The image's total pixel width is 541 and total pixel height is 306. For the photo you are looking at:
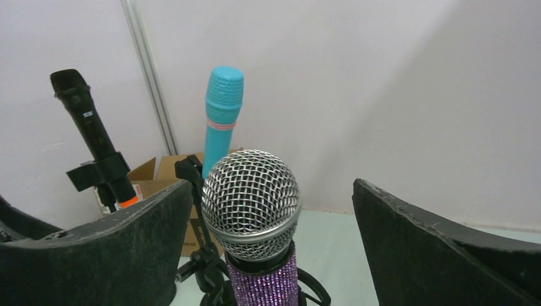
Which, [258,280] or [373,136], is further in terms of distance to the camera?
[373,136]

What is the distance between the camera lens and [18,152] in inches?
23.48

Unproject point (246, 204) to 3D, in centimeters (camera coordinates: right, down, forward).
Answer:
(-1.2, 2.3, 12.4)

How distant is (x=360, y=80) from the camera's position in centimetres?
64.7

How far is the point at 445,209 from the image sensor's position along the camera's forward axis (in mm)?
674

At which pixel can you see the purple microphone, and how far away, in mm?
(252, 197), 124 mm

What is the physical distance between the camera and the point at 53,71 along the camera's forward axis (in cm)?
65.0

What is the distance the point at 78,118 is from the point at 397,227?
491mm

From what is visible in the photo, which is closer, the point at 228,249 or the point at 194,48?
the point at 228,249

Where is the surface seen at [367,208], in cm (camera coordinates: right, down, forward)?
(4.4, 2.5, 12.8)

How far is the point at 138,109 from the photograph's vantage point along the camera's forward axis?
33.89 inches

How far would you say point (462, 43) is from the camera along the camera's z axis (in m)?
0.545

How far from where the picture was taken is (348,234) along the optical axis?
2.246 feet

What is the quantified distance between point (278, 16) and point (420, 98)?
38.4cm

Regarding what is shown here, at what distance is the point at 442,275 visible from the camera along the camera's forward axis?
72 mm

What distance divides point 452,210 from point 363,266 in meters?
0.286

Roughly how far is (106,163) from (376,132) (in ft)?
1.916

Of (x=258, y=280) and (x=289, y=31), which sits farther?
(x=289, y=31)
